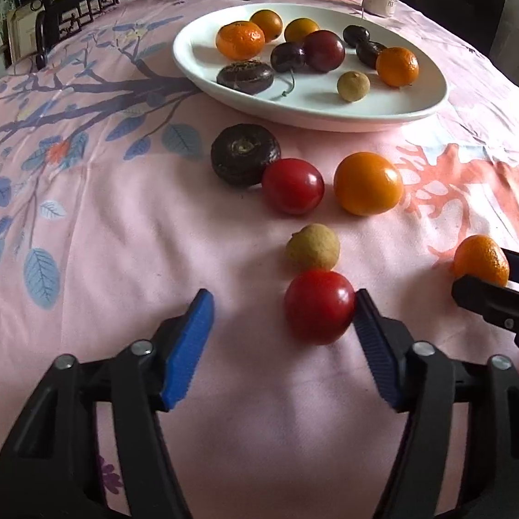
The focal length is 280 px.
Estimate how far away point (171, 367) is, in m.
0.07
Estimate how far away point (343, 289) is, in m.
0.11
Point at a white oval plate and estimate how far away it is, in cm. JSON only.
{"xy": [327, 120], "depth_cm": 15.2}
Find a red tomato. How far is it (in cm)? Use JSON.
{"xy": [318, 313], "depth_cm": 10.4}
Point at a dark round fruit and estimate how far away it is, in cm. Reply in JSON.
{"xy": [245, 158], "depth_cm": 15.1}
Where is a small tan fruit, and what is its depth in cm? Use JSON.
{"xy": [312, 246], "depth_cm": 12.2}
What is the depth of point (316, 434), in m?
0.10
